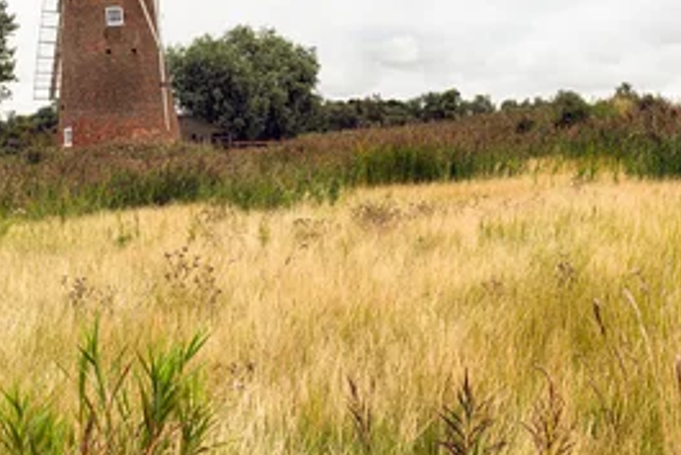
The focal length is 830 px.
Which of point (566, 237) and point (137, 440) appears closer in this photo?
point (137, 440)

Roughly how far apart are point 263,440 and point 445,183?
36.4ft

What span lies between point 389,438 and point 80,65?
3013 cm

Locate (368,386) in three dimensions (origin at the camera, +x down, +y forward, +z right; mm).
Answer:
(575, 3169, 88)

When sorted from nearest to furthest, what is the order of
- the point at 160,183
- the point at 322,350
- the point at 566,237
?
the point at 322,350, the point at 566,237, the point at 160,183

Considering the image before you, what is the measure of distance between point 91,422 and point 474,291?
398 centimetres

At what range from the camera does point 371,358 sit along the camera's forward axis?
345 centimetres

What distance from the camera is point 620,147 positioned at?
1418 centimetres

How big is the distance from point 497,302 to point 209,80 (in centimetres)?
5656

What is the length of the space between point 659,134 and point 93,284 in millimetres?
10140

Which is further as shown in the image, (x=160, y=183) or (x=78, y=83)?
(x=78, y=83)

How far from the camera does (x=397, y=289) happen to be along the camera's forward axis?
4915 millimetres

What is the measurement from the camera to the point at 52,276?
5.79m

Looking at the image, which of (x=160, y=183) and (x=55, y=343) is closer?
(x=55, y=343)

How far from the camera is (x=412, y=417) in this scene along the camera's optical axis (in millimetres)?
2832

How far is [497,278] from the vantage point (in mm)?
5106

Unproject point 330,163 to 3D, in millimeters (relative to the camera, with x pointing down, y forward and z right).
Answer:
(-1233, 15931, -230)

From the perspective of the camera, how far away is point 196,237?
786 centimetres

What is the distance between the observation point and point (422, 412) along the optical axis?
2983 millimetres

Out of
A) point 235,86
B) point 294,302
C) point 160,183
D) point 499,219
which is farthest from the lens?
point 235,86

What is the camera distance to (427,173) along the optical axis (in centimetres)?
1510

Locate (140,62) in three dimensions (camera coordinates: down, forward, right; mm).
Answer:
(-6213, 30403, -7552)

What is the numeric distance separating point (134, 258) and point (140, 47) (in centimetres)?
2550
